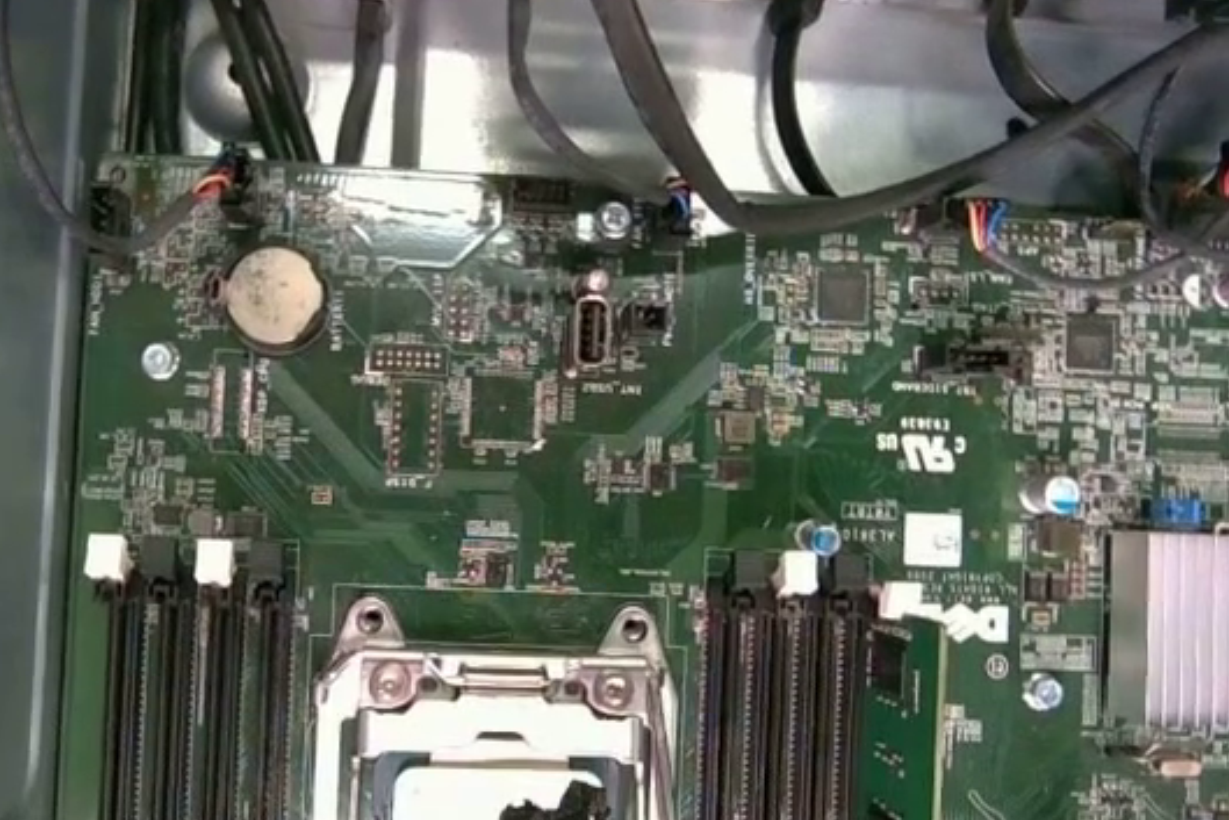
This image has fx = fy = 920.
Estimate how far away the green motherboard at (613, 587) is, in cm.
20.1
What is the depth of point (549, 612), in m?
0.198
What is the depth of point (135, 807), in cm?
18.9
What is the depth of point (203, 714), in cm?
19.0
